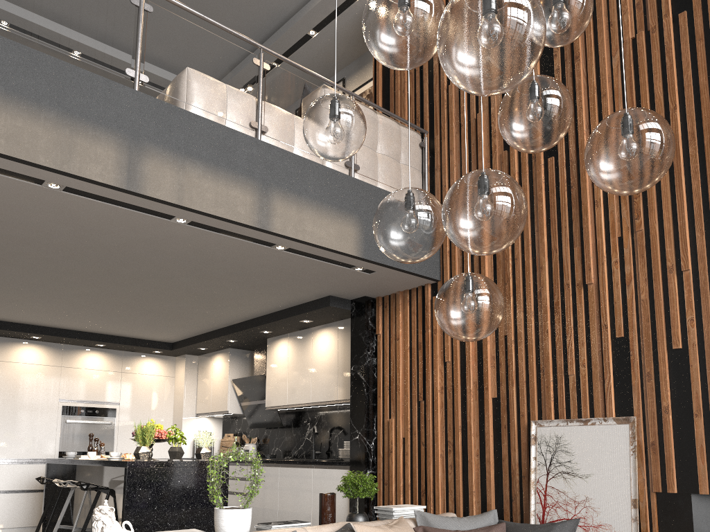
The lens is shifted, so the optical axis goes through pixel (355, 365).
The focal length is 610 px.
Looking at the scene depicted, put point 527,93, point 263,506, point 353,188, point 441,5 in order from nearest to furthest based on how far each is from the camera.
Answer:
point 441,5 → point 527,93 → point 353,188 → point 263,506

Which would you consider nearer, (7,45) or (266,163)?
(7,45)

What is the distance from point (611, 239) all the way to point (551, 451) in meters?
1.45

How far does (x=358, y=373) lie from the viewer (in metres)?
5.50

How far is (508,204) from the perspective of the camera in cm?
161

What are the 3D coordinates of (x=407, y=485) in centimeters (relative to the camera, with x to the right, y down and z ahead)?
(44, 101, 507)

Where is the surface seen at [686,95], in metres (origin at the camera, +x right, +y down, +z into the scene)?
(2.01, -1.63, 3.68)

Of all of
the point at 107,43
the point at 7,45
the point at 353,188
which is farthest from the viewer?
the point at 353,188

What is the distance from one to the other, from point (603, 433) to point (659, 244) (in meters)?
1.22

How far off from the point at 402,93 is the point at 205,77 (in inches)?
92.4

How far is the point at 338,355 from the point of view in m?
6.07

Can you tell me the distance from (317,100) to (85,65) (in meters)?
6.85

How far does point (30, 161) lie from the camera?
3015mm

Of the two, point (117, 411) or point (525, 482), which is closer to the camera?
point (525, 482)

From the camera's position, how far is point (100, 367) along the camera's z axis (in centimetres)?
777

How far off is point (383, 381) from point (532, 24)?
4.28 metres

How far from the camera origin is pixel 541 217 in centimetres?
434

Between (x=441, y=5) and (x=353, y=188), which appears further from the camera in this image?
(x=353, y=188)

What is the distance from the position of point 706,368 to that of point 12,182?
3963 mm

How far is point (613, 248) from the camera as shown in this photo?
3927mm

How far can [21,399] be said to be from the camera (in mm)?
7134

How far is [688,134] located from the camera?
365cm

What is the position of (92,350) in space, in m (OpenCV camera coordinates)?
(-3.34, -0.18, 7.73)
